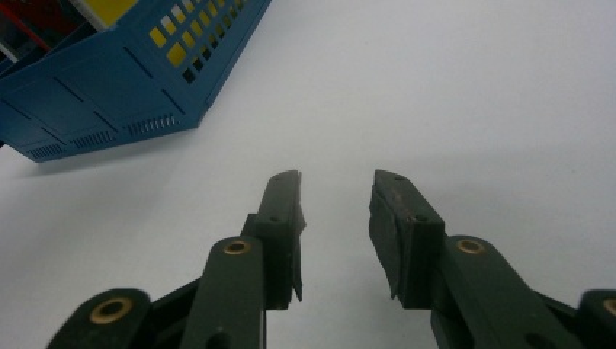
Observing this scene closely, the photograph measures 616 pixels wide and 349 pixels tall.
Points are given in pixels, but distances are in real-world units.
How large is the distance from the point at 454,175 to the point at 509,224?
0.03 metres

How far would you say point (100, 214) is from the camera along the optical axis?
23.9cm

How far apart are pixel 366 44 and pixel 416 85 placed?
69mm

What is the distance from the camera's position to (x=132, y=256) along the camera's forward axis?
193 mm

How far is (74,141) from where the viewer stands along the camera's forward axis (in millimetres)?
309

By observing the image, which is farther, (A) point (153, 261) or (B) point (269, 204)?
(A) point (153, 261)

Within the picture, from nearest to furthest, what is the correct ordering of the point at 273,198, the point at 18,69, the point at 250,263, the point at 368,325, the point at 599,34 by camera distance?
the point at 250,263
the point at 273,198
the point at 368,325
the point at 599,34
the point at 18,69

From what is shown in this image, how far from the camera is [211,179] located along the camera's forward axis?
0.687 feet

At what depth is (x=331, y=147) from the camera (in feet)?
0.60

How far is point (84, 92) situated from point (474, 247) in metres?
0.29

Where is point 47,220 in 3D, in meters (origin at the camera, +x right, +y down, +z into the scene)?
(-0.223, 0.039, 0.268)

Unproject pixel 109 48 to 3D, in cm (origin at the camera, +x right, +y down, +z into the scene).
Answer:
(-13.4, -8.5, 21.2)

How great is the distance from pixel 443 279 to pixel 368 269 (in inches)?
2.55

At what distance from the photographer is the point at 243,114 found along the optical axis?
244mm

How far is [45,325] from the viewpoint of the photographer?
18.7cm

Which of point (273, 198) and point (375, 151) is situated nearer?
point (273, 198)

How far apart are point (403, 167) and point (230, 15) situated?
0.820ft

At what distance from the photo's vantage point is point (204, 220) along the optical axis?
0.616 ft

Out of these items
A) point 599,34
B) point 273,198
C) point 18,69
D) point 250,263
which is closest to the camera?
point 250,263

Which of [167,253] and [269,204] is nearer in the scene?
[269,204]

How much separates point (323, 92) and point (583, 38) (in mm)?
142

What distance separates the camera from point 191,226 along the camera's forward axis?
0.621ft

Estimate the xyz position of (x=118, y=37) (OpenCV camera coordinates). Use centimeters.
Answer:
(-12.3, -9.0, 20.4)
